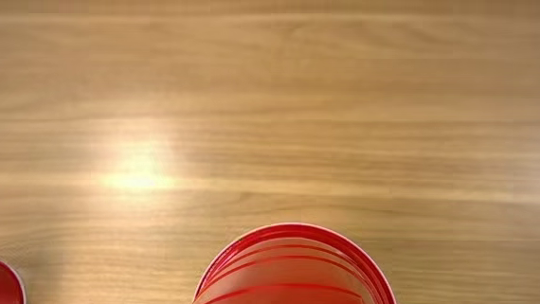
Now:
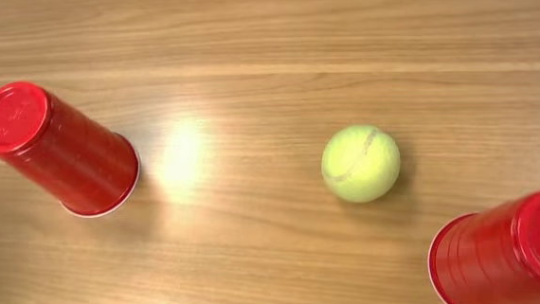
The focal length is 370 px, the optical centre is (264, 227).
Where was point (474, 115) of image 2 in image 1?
[420, 256]
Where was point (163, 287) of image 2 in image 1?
out of view
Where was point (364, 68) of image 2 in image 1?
[296, 189]
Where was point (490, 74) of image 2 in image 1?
[440, 204]
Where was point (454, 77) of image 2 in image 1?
[399, 205]
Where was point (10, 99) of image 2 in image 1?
out of view
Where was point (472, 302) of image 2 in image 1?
out of view
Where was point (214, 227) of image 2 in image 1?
out of view
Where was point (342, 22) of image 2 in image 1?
[273, 126]
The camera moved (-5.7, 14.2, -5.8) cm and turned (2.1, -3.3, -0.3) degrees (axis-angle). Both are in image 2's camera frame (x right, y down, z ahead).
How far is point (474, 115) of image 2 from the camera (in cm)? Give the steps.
Match in image 1: (420, 256)
Lens distortion: small
Without the rotation = (420, 256) rotated by (-2.1, 3.3, 0.3) degrees = (446, 272)
Shift in y = 272 - 115 = 157 px
Pixels from centre = 272 - 227 = 45 px
Depth = (focal length * move down - pixels from centre * move ahead) / shift = (370 * 14.2 - 45 * (-5.8)) / 157 = (5254 - (-261)) / 157 = 5515 / 157 = 35.1 cm
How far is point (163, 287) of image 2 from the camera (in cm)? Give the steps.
Match in image 1: out of view, so can't triangulate
Estimated depth: about 34.8 cm
